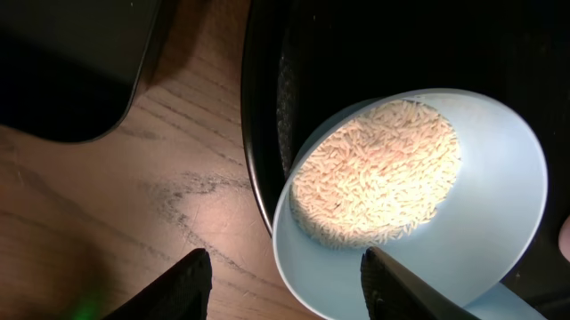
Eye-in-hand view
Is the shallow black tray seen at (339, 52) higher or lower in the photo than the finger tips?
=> Higher
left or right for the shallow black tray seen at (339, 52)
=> Right
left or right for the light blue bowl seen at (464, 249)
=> Right
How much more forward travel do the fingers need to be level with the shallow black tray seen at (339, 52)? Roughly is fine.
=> 76mm
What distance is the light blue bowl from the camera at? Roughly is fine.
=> 161mm
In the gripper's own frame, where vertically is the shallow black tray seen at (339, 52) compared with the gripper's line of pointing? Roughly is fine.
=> Up: 58mm
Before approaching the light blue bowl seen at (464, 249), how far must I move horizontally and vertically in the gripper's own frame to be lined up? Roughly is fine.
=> Right: 100mm and down: 43mm
